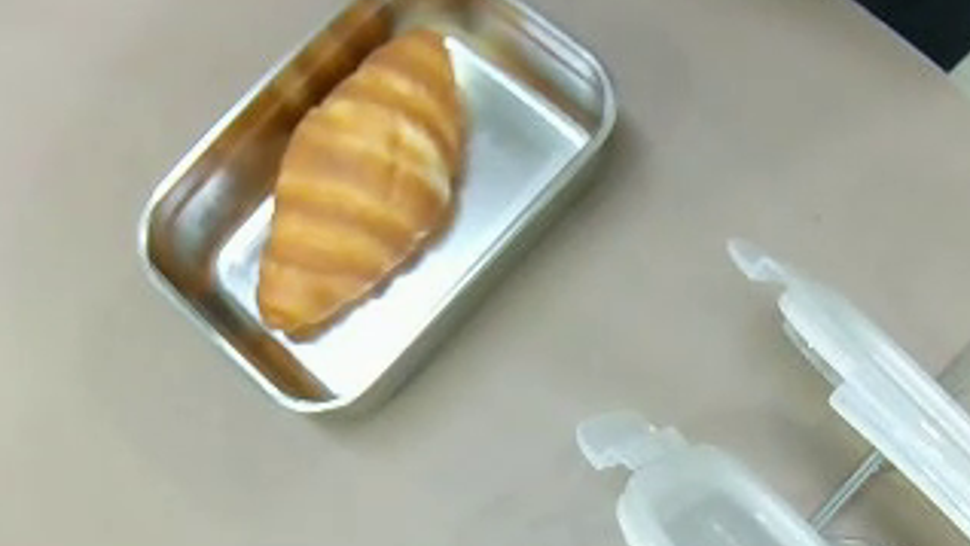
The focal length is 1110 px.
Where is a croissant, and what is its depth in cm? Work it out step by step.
Pixel: (370, 175)
Opposite edges: (259, 277), (460, 94)
Size in the image = √((460 - 259)² + (277 - 94)²) = 272 px
Real size ≈ 11.6 cm
Depth = focal length · real size / size in the image = 1110 · 11.6 / 272 = 47.3 cm
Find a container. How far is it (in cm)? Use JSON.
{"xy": [538, 93], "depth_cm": 47.2}
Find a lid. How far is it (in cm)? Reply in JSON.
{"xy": [892, 398], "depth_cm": 28.2}
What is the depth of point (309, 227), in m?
0.447
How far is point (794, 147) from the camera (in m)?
0.455
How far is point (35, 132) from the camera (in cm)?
52.3
